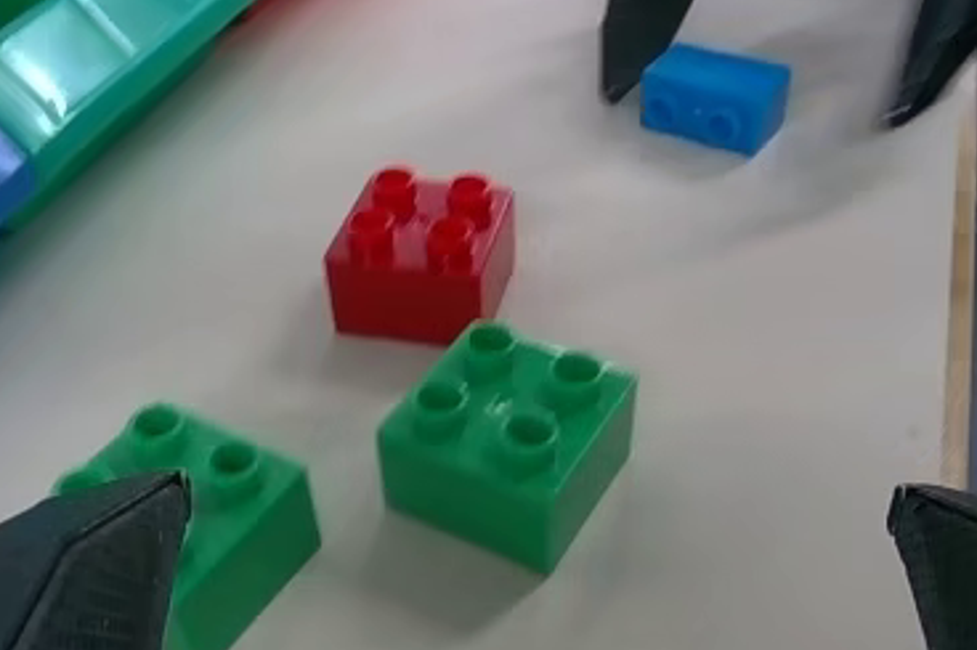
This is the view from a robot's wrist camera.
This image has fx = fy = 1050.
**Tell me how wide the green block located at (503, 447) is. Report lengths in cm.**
3.8 cm.

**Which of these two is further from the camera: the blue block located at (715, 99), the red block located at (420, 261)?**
The blue block.

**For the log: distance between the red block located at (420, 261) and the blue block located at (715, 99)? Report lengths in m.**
0.098 m.

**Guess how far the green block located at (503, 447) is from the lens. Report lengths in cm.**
16.5 cm.

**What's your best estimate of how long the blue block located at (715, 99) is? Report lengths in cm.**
3.6 cm.

